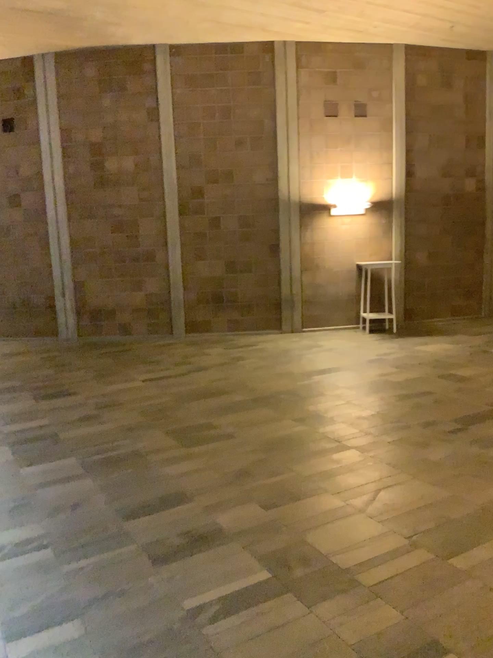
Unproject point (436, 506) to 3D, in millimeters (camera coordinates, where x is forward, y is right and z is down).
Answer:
(3186, 1110, 1071)

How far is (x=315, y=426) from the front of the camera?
461cm

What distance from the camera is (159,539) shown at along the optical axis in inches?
115

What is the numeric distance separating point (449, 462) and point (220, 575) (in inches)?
76.3

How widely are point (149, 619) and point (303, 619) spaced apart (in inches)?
25.4

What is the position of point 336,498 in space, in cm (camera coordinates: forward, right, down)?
(331, 55, 107)

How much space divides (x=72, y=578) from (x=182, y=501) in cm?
86

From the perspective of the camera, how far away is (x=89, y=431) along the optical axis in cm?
466

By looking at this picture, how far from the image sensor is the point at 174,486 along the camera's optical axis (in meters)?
3.57

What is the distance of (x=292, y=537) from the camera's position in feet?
9.51

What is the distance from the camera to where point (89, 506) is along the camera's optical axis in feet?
10.9

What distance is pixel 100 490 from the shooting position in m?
3.54

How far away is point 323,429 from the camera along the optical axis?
14.9 ft

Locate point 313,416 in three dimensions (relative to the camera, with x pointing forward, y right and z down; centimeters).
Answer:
(488, 60, 84)

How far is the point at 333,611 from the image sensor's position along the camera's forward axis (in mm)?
2318
